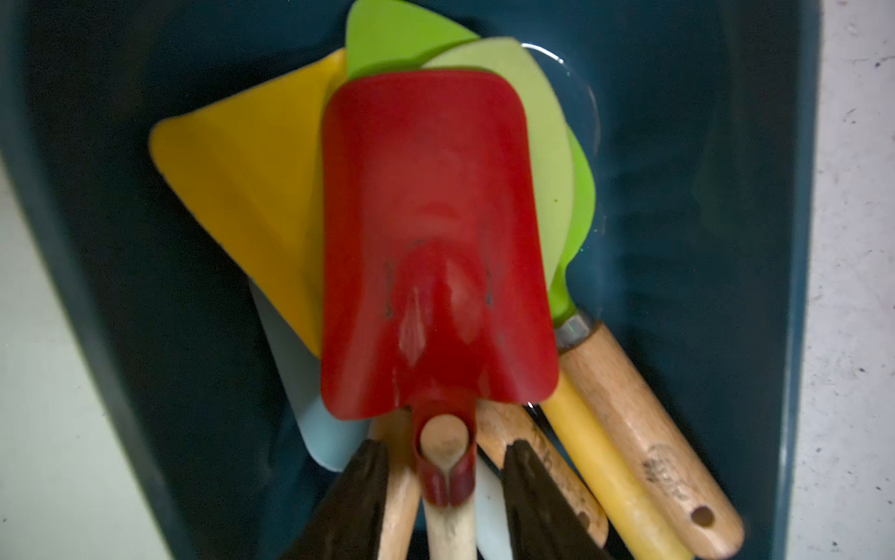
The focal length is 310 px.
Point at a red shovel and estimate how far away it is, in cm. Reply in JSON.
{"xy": [439, 327], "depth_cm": 8.1}
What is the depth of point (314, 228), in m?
0.093
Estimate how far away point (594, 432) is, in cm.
11.0
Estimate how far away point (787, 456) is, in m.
0.099
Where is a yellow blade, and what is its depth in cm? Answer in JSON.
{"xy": [234, 154], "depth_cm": 8.4}
